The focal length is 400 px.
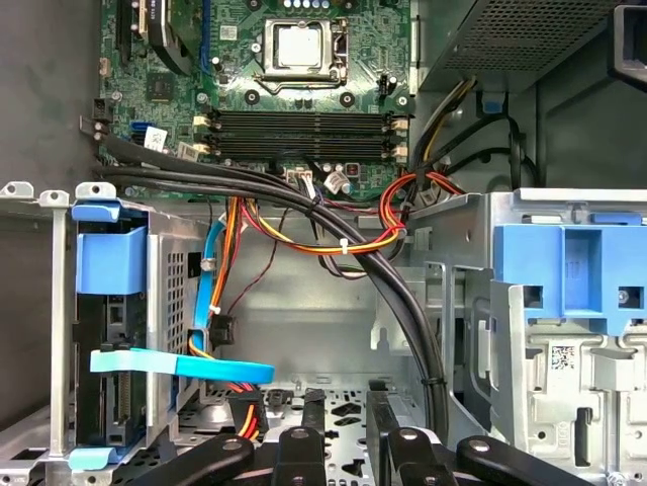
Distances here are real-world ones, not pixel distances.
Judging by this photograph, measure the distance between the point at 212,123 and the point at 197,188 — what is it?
8.2cm

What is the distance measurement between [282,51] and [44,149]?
0.180m

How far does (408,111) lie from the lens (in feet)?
1.032

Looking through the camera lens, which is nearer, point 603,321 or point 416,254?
point 603,321

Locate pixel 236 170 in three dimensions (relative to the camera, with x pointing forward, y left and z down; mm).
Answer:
(252, 55, -49)

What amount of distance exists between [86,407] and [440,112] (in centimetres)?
28.7

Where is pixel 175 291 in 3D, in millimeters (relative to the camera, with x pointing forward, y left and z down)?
(210, 78, 23)

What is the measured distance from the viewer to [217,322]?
0.285 m

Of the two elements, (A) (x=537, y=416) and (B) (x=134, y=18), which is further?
(B) (x=134, y=18)

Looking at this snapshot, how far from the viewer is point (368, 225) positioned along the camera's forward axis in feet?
1.052

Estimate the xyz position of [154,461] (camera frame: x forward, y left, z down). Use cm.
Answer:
(18.2, 7.8, 9.8)

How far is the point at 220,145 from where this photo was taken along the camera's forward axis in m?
0.305

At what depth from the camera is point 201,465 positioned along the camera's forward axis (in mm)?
90

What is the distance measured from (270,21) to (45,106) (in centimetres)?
17.0

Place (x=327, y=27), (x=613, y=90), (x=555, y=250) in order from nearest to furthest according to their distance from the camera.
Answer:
(x=555, y=250) < (x=613, y=90) < (x=327, y=27)

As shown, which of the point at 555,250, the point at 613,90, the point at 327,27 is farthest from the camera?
the point at 327,27

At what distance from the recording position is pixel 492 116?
0.283m

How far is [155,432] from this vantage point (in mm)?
185

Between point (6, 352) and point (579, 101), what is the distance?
0.391 meters

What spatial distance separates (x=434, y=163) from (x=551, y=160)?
0.300 feet

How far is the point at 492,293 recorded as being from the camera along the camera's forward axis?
160 mm

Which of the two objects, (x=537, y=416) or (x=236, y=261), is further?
(x=236, y=261)

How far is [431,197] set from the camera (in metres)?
0.316
